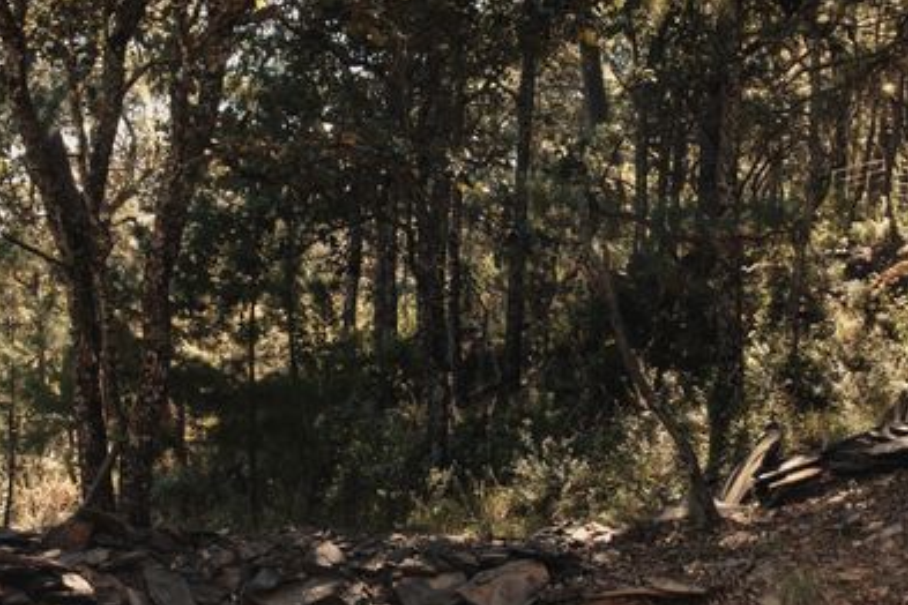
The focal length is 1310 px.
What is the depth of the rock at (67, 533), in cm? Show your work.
Opposite edges: (46, 534), (94, 534)
Physical span ≈ 29.3 cm
Span in the image = 94 - 46 = 48 px
Distance from the camera = focal length · physical span / span in the image = 1310 · 29.3 / 48 = 799.6 cm
